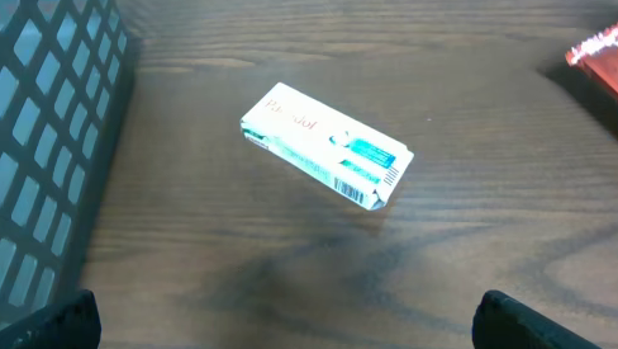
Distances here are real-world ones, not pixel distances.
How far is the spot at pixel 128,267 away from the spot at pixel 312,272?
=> 13.4 centimetres.
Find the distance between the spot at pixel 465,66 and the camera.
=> 37.9 centimetres.
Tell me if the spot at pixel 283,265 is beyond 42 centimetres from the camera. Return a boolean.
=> False
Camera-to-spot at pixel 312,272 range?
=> 28.8 centimetres.
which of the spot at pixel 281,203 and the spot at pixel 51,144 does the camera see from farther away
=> The spot at pixel 281,203.
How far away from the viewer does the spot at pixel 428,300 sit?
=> 27.7 centimetres.
